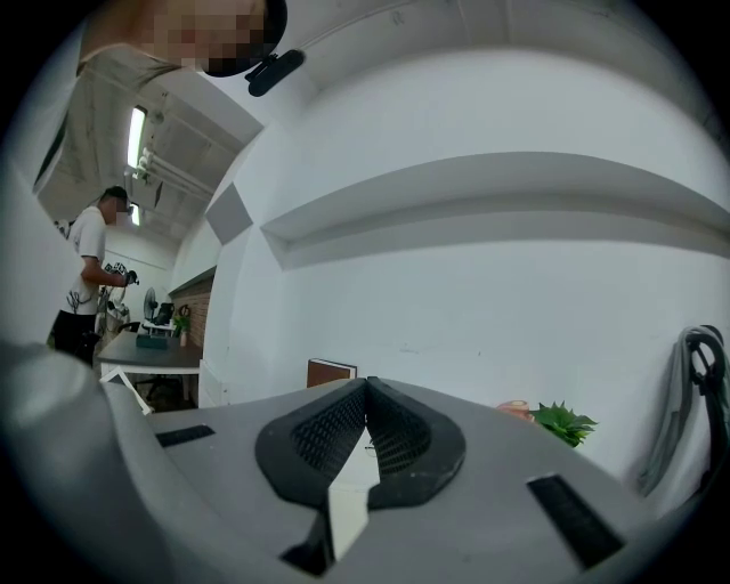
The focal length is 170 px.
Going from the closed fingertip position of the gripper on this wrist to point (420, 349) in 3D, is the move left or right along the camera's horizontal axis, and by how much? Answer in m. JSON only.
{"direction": "right", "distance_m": 0.144}

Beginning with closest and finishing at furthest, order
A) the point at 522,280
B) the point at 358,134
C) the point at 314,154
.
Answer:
the point at 522,280
the point at 358,134
the point at 314,154

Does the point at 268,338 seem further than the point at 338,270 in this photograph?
Yes

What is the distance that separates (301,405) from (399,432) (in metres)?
0.048

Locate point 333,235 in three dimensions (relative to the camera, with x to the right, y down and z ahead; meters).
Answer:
(-0.124, -0.214, 0.634)

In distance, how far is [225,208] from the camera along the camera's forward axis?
24.24 inches

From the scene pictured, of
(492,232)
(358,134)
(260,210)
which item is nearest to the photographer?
(492,232)

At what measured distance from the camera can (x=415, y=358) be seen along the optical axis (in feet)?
1.356

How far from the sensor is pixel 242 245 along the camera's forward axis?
2.032 feet

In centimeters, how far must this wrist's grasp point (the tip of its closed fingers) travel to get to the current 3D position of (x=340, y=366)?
38.6

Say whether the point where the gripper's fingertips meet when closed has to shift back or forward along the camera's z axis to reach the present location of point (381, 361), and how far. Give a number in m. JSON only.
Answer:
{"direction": "forward", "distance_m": 0.346}

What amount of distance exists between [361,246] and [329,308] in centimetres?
23.3

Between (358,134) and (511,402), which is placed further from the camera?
(358,134)

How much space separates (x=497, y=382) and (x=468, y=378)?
0.071 meters

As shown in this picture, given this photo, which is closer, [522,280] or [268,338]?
[522,280]

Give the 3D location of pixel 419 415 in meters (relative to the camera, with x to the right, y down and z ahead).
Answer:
(0.022, 0.051, 0.060)

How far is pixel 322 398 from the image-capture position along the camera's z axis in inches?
3.02

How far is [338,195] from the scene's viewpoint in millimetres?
468

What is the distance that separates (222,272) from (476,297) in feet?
3.293

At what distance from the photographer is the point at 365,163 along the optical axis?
425 millimetres

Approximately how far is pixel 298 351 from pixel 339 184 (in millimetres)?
583

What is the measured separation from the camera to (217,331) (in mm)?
588

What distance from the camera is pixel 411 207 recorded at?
502mm

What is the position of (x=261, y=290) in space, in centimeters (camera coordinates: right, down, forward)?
(-43.1, -0.5, 64.8)

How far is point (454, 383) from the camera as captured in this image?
35.7 centimetres

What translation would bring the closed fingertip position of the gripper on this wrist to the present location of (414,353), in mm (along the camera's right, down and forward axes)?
(131, 105, 311)

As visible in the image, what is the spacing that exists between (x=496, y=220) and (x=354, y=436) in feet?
1.775
